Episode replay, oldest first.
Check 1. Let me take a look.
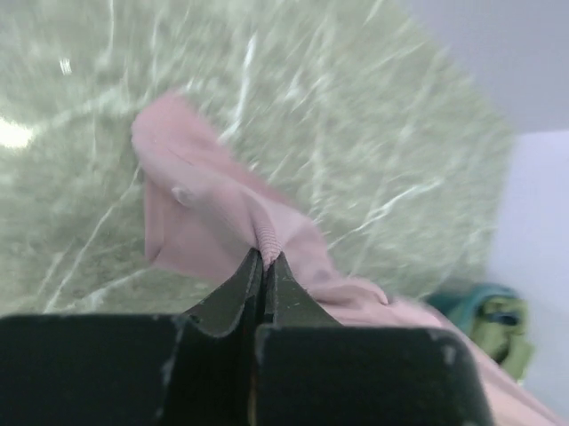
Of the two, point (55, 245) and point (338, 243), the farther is point (338, 243).
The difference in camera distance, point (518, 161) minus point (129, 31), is 47.2 cm.
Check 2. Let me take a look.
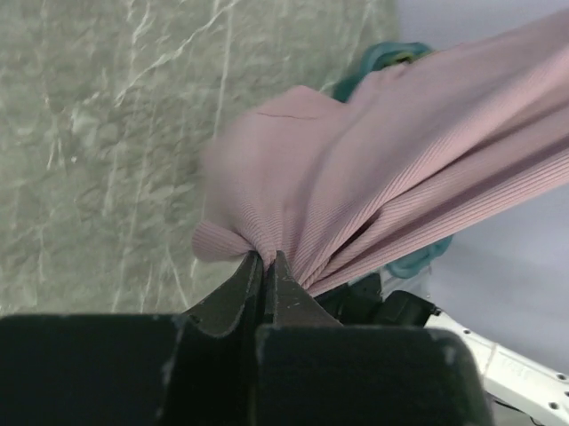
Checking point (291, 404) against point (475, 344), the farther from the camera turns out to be point (475, 344).
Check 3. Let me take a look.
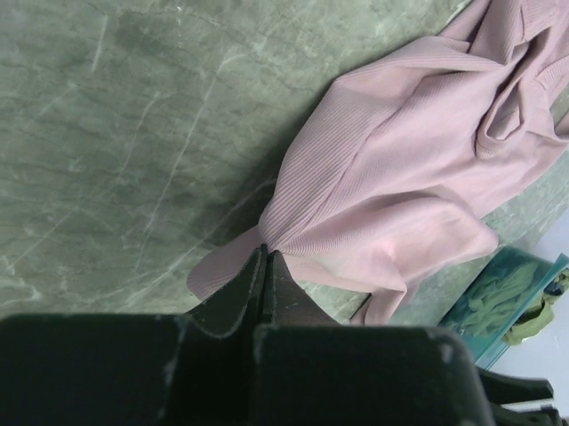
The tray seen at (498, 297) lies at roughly 58.6 cm from the camera.
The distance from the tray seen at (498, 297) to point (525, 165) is 29.3 cm.
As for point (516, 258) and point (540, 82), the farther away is point (516, 258).
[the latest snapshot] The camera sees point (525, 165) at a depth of 39.0 cm.
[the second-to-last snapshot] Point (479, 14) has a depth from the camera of 57.7 cm.
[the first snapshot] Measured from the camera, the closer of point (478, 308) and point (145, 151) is point (145, 151).
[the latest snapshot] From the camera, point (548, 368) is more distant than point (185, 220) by 51.1 cm.
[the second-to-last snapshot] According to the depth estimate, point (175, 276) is 39.5 cm from the camera.
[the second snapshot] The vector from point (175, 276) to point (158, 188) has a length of 10.1 cm.
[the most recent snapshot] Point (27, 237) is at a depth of 14.7 cm.
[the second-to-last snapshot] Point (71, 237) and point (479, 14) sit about 68.7 cm from each other.
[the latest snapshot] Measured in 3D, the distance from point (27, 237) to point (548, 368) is 90.6 cm.
